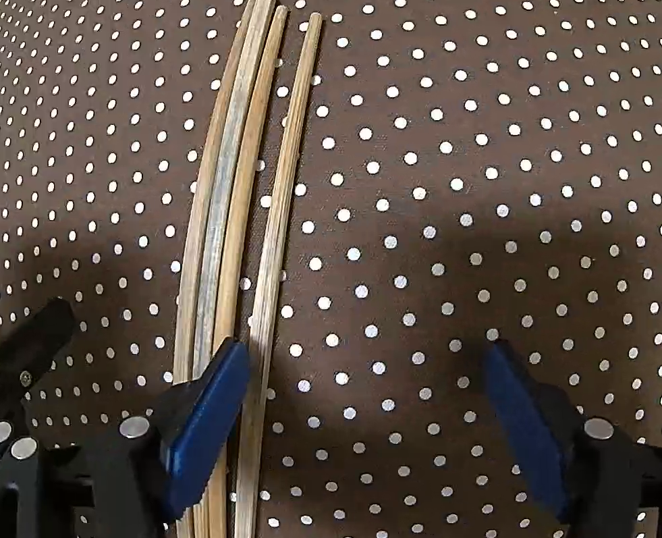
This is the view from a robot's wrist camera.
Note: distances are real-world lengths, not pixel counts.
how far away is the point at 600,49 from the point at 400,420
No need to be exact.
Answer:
139 mm
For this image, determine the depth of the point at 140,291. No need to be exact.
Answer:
124 mm
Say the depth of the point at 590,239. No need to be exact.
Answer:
105 mm
